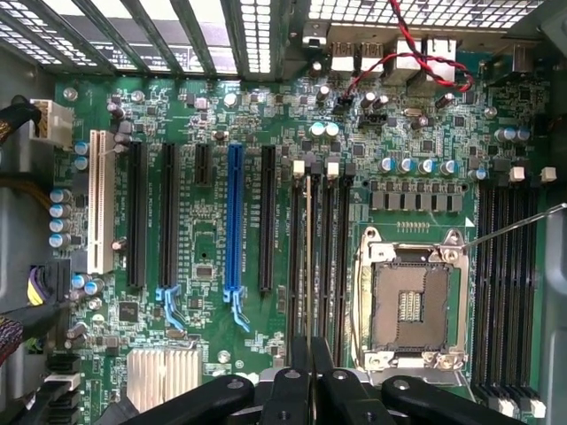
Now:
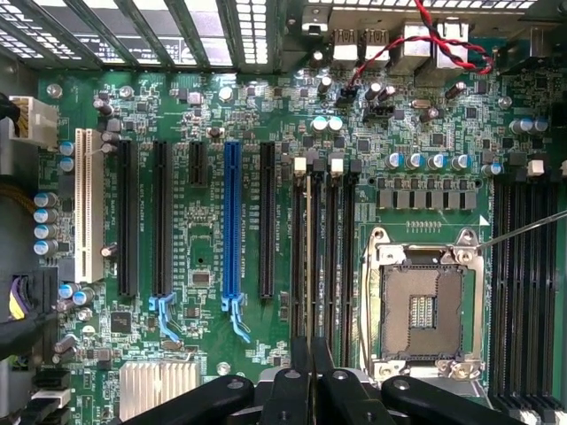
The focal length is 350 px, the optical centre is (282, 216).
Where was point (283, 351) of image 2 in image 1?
[279, 341]
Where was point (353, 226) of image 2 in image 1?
[348, 225]
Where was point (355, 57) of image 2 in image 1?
[352, 69]
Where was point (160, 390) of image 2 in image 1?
[165, 375]
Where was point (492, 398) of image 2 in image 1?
[473, 388]
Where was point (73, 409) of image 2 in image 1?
[82, 392]
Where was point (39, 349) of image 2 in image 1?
[53, 335]
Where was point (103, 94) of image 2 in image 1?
[115, 98]
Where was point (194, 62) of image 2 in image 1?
[201, 69]
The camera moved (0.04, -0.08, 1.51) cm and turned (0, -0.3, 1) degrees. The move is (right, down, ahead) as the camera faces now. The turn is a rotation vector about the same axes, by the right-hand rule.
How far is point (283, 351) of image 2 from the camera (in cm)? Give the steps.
Match in image 1: (279, 341)
Lens distortion: small
Corrected for the turn = (279, 341) rotated by (0, 0.3, -1) degrees = (283, 341)
Shift in y = 341 − 351 = -10 px
Pixels from centre = 341 − 216 = 125 px
Depth = (focal length × move down − pixels from centre × move ahead) / shift = (350 × (-0.08) − 125 × 1.51) / (-10) = (-28 − 188.75) / (-10) = -216.75 / (-10) = 21.7 cm
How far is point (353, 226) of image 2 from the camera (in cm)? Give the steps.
Match in image 1: (348, 225)
Lens distortion: small
Corrected for the turn = (348, 225) rotated by (0, 0.3, -1) degrees = (350, 224)
Shift in x = 350 − 353 = -3 px, too small to triangulate
Estimated depth ≈ 21.3 cm
